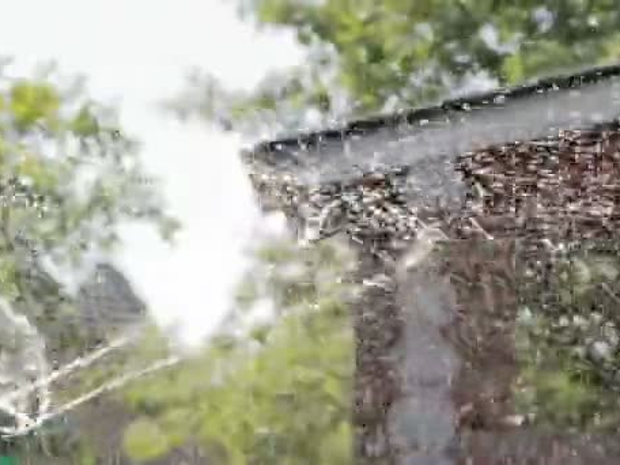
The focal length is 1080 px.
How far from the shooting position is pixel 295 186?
16.6 feet

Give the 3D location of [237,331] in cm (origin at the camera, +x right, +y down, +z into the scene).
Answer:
(-119, 161, 1768)

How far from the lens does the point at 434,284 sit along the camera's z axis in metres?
4.81

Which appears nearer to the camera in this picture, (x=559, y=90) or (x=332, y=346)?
(x=559, y=90)

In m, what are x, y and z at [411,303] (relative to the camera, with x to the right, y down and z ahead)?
(0.45, 0.32, 4.83)

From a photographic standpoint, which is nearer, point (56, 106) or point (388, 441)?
point (388, 441)

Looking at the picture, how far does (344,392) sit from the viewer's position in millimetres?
15395

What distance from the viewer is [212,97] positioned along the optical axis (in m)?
20.3

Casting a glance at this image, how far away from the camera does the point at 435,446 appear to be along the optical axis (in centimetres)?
465

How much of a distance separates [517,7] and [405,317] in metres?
12.1

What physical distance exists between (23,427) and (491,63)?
1104cm

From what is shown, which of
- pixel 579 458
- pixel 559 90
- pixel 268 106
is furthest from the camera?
pixel 268 106

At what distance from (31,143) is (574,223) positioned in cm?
1780

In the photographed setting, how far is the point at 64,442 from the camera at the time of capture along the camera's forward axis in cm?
2278

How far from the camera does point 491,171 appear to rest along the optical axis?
4.91 m

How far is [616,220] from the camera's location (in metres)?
6.31

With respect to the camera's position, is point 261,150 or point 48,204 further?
point 48,204

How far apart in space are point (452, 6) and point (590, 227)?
34.3 ft

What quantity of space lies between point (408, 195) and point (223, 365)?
13.8 metres

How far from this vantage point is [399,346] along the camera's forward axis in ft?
15.9

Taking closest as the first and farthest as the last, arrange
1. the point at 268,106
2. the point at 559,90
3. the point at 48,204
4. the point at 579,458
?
the point at 559,90
the point at 579,458
the point at 268,106
the point at 48,204

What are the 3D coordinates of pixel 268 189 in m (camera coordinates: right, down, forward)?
(-0.21, -0.22, 5.60)

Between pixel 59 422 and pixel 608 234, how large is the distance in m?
17.5
